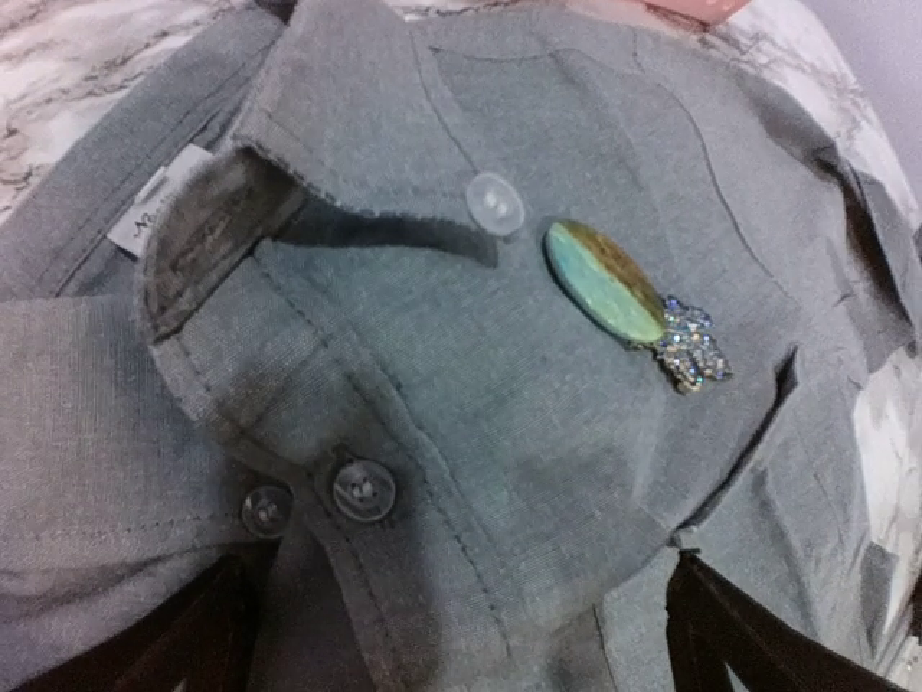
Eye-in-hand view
- Could you check if the garment button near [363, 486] is to the left or right of the brooch in this image?
= left
- When the brooch is moved to the garment button, is the motion up or down in the image?
= down
- Does the width of the garment button fall short of 0.03 metres?
= yep
